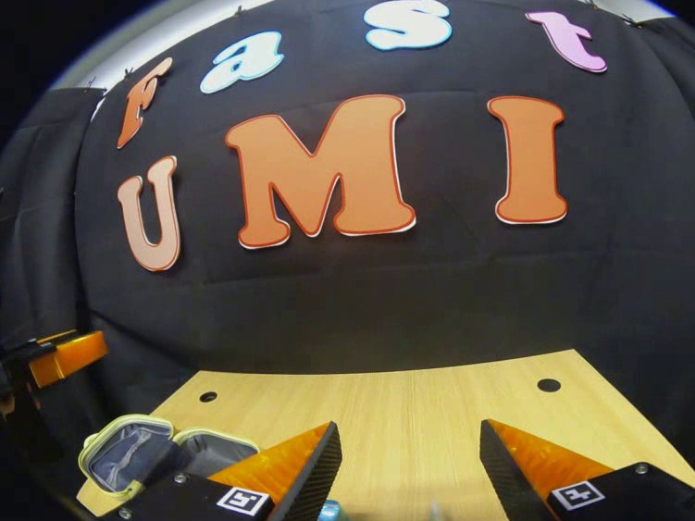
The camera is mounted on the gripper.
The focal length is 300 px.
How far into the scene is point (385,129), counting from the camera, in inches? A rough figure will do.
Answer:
19in
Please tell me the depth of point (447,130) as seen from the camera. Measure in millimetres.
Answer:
467mm
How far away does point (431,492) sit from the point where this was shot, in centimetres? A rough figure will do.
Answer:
29cm
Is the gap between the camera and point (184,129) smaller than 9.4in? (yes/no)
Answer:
No
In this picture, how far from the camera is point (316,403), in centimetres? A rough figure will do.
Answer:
58cm
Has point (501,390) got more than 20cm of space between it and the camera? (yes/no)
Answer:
Yes
